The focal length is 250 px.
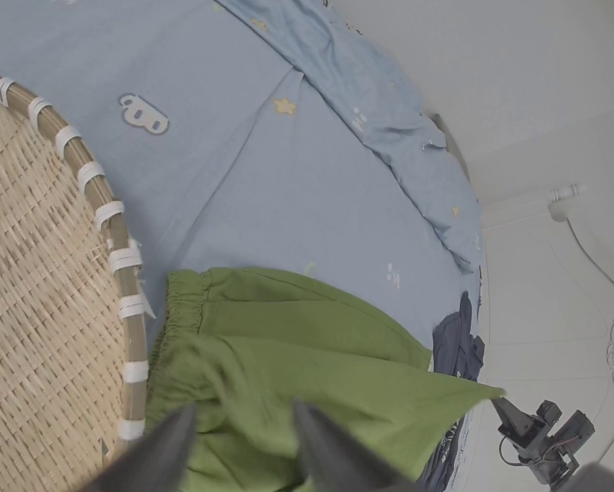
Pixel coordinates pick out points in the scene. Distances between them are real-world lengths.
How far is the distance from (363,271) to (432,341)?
29.2cm

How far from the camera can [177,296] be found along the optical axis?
0.152 meters

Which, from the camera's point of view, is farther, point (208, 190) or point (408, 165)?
point (408, 165)

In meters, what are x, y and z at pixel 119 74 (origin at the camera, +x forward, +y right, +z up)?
(0.172, -0.164, 0.171)

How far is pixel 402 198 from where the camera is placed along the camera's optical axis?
534 mm

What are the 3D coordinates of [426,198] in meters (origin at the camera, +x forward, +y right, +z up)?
(0.580, 0.279, 0.112)

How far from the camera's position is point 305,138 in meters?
0.337

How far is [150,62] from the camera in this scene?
7.78 inches

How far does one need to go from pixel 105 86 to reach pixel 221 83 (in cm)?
13.1

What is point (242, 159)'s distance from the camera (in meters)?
0.248

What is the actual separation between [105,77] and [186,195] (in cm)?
14.5

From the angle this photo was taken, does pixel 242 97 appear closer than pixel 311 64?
Yes

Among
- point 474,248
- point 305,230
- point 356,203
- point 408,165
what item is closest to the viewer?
point 305,230

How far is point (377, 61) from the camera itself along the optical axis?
529mm

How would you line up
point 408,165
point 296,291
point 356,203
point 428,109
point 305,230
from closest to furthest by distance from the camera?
point 296,291 → point 305,230 → point 356,203 → point 408,165 → point 428,109

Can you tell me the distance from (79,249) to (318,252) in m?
0.236

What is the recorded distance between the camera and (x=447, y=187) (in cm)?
62.5

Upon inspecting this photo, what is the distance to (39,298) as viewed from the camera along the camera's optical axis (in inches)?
3.72

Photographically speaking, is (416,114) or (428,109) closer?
(416,114)

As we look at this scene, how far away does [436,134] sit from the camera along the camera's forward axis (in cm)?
64.3

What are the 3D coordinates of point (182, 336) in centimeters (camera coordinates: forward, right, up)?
(14.2, -7.9, -5.8)

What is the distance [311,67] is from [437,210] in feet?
1.397
